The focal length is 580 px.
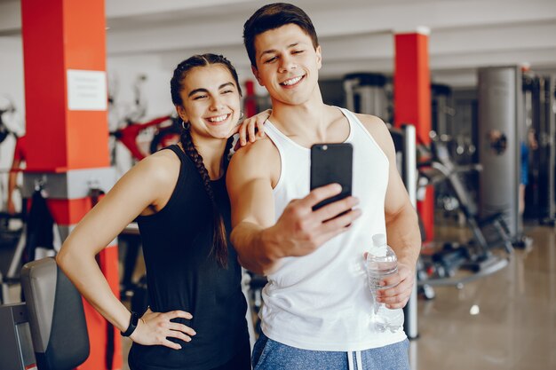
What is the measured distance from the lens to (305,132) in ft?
4.27

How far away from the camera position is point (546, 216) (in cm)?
959

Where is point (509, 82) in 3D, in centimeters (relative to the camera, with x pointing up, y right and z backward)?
(134, 303, -765)

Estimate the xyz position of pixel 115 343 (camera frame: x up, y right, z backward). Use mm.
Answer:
(-955, -979, -3512)

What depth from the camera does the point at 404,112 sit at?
7.77m

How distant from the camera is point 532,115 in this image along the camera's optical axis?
33.1 ft

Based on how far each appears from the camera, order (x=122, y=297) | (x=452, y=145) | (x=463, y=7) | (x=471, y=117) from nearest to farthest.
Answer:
1. (x=122, y=297)
2. (x=463, y=7)
3. (x=452, y=145)
4. (x=471, y=117)

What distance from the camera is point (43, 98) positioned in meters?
3.56

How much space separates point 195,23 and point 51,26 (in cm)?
512

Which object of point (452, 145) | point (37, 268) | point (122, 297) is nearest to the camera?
point (37, 268)

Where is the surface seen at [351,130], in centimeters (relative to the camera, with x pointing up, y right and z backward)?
(12, 16, -131)

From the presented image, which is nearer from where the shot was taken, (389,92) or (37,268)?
(37,268)

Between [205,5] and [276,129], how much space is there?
17.3 feet

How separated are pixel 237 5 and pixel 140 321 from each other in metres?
5.55

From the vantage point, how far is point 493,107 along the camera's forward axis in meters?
7.81

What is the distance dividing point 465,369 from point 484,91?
511 centimetres

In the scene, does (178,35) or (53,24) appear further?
(178,35)

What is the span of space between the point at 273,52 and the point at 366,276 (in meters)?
0.52

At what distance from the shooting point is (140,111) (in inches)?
443

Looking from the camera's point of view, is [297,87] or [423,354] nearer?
[297,87]

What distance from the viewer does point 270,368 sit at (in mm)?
1304

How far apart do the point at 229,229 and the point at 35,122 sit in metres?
2.53

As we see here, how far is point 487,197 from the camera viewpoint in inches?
314
